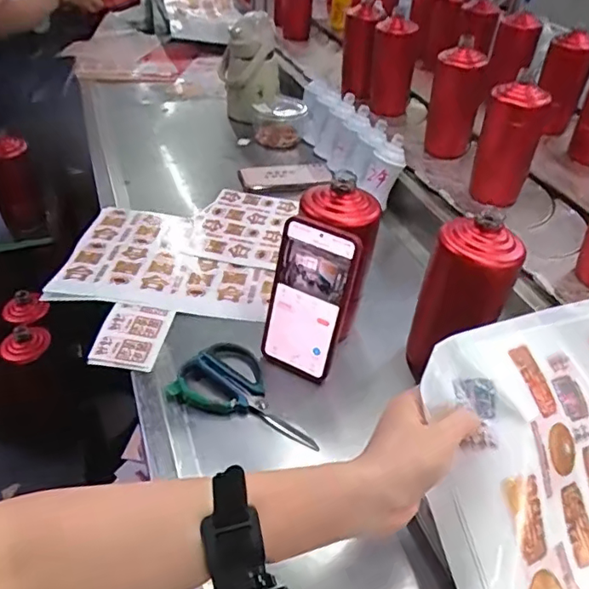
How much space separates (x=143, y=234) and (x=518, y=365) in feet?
1.745

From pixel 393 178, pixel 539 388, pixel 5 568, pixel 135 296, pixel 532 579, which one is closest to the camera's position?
pixel 5 568

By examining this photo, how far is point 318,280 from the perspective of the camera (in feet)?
1.795

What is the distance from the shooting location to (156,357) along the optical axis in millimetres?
596

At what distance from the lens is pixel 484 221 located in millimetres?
528

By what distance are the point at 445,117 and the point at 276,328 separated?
0.619 meters

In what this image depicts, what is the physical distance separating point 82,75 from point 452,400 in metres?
1.226

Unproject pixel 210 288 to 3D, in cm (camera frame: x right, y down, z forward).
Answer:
(-10.9, -0.8, 70.2)

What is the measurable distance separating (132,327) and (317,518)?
345 mm

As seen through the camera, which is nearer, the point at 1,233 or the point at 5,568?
the point at 5,568

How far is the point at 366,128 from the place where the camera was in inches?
38.71

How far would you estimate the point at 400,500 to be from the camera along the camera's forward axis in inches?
14.32

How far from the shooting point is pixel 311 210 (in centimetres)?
55.4

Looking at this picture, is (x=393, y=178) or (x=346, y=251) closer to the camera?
(x=346, y=251)

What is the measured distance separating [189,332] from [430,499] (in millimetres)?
334

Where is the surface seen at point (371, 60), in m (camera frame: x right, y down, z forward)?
(0.164, -0.497, 1.152)

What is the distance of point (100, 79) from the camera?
136.9 cm

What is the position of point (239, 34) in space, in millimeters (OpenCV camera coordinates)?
(-115, -542, 1128)

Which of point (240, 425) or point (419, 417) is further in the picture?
point (240, 425)

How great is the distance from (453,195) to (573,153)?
34.6 centimetres

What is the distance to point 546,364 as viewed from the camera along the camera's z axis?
1.582 ft

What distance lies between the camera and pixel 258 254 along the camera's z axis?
0.778 m

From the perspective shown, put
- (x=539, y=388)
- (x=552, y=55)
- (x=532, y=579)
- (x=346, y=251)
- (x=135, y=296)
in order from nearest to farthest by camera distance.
1. (x=532, y=579)
2. (x=539, y=388)
3. (x=346, y=251)
4. (x=135, y=296)
5. (x=552, y=55)
